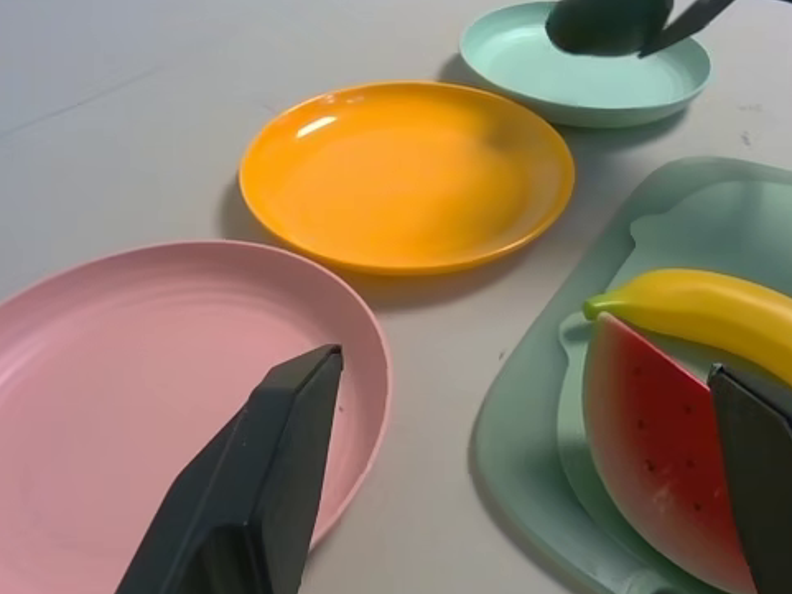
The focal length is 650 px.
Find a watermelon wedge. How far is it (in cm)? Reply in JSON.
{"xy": [649, 412], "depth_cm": 23.1}
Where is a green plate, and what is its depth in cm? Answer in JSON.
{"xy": [601, 99], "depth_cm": 49.8}
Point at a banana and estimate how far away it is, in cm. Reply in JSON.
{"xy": [726, 313], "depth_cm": 31.3}
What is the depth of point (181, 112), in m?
0.47
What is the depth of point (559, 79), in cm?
51.4
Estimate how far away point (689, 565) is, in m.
0.23
